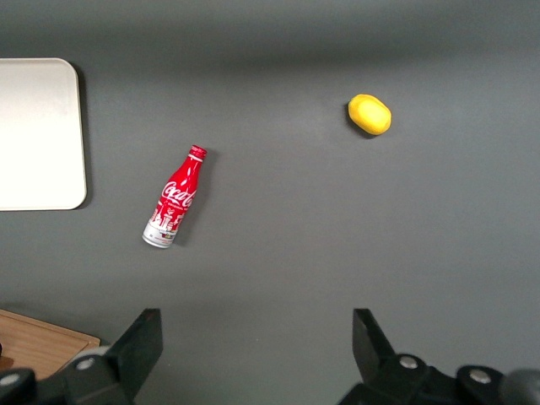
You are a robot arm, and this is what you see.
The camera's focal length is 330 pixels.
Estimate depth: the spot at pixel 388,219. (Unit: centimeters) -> It's about 62.9 cm away.
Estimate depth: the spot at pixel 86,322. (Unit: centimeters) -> It's about 62.7 cm away.
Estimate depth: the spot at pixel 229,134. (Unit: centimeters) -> It's about 60.1 cm away.
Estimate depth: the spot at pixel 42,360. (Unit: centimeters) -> It's about 53.7 cm away.
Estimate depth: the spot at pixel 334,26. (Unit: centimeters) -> It's about 58.9 cm away.
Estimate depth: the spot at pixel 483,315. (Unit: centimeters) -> It's about 65.7 cm away.
